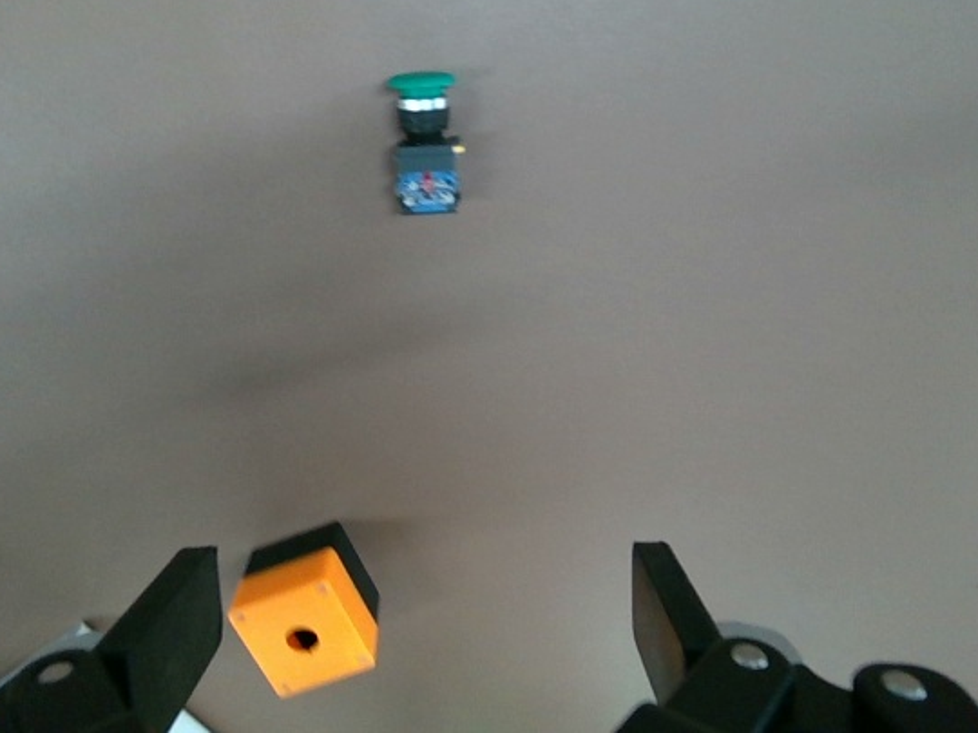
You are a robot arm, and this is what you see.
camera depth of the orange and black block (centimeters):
45.4
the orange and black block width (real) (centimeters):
9.7
